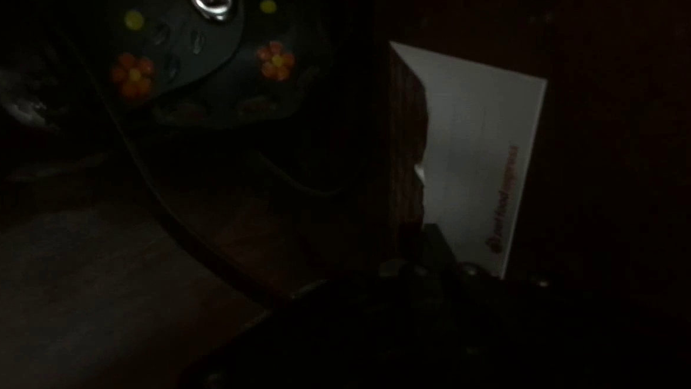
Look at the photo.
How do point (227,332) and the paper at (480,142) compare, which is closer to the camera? The paper at (480,142) sits closer.
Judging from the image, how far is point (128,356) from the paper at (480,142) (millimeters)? 242 millimeters
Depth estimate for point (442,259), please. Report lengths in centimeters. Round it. It's roughly 14 centimeters from the lens.
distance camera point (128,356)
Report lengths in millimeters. 262 millimeters from the camera.
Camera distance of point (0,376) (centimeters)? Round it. Point (0,376) sits about 23 centimeters away.
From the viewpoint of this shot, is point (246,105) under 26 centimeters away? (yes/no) yes
